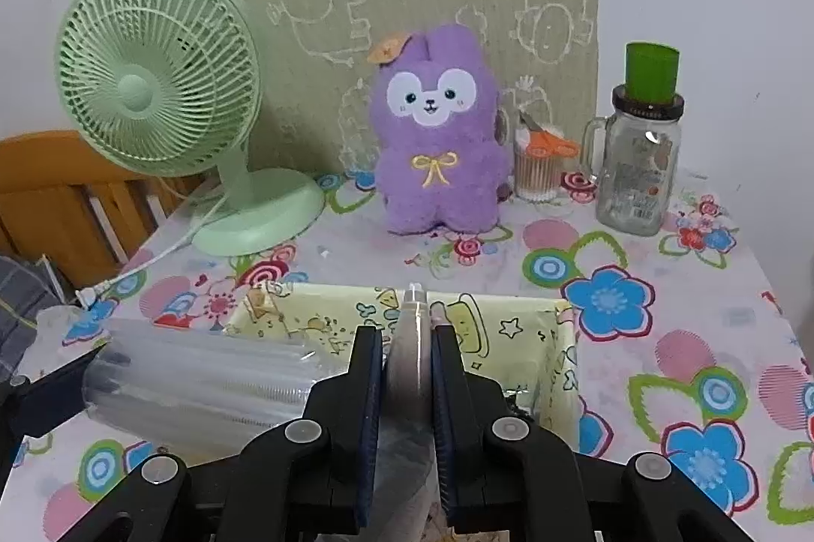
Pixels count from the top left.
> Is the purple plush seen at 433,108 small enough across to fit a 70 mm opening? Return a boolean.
false
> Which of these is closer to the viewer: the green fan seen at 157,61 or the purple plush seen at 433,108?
green fan
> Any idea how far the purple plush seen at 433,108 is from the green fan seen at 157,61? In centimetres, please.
25.8
